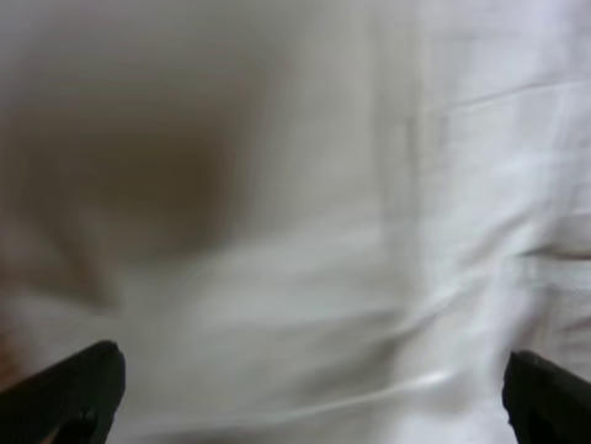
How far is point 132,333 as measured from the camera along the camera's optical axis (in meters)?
0.175

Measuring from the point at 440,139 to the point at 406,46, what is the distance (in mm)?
47

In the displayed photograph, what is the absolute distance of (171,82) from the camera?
156 mm

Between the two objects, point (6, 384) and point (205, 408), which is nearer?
point (6, 384)

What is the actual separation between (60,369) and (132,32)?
0.399 ft

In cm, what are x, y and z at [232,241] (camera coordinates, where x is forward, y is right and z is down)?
(17.7, -2.8, 0.8)

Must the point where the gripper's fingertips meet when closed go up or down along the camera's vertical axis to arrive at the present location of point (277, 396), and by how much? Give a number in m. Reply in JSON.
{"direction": "down", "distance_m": 0.054}

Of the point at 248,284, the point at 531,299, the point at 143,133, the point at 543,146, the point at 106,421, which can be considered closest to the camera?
the point at 106,421

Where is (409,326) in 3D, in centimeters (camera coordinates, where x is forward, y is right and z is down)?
(21.4, 6.2, 5.7)

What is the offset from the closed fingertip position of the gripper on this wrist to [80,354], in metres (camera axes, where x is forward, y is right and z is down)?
(-0.011, -0.048, -0.007)

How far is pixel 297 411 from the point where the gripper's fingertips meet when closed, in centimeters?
13.0

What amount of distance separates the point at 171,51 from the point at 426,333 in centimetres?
18.6

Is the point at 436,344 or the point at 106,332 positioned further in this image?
the point at 436,344

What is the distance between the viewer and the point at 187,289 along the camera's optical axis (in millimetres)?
177

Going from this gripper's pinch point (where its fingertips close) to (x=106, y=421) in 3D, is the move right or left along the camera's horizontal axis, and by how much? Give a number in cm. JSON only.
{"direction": "left", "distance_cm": 4.7}

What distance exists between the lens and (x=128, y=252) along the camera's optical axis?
0.547ft

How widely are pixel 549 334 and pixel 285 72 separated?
22.9cm

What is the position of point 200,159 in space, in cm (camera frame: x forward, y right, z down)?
(16.6, -3.9, -2.5)

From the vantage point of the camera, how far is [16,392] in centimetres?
6.9

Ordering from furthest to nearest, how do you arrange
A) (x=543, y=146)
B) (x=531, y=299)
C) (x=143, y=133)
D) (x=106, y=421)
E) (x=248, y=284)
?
(x=531, y=299) → (x=543, y=146) → (x=248, y=284) → (x=143, y=133) → (x=106, y=421)

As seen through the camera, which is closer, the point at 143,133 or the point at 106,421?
the point at 106,421

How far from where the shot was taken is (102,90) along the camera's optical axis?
15.1cm

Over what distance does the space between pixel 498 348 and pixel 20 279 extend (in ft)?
0.815

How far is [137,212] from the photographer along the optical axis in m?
0.164

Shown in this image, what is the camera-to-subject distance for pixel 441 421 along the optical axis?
238 mm

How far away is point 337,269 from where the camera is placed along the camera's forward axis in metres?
0.194

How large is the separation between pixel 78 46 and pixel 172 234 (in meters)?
0.077
